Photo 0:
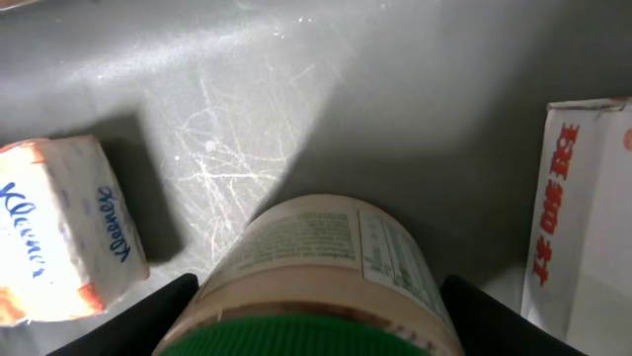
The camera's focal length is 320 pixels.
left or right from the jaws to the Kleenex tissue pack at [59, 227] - left
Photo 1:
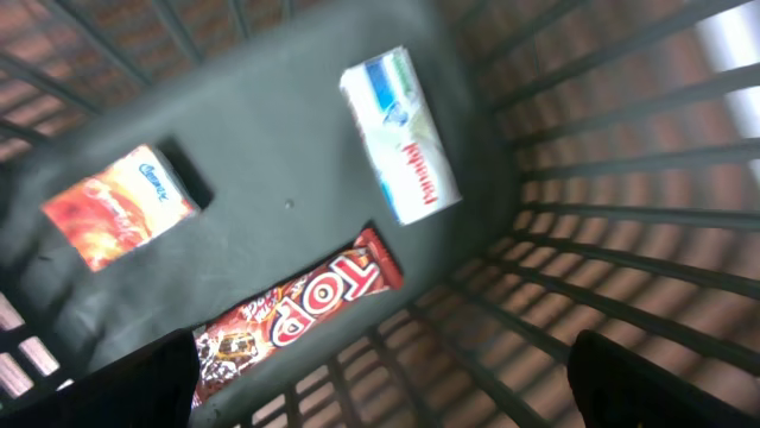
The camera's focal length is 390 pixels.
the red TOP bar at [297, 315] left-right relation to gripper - left
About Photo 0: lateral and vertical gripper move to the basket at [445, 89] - right by 40 mm / up by 54 mm
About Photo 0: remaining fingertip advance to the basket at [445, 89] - 29 mm
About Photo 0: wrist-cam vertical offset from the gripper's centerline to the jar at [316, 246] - up by 27 mm
